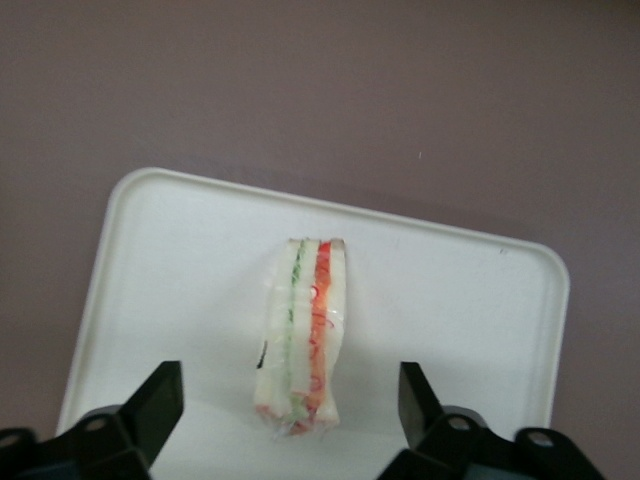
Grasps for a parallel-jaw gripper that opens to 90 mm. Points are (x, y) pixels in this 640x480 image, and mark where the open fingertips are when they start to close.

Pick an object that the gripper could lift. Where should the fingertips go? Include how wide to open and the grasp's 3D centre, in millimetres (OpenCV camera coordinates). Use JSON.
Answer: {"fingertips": [[252, 325], [356, 330]], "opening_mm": 76, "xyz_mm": [-13, 61, 286]}

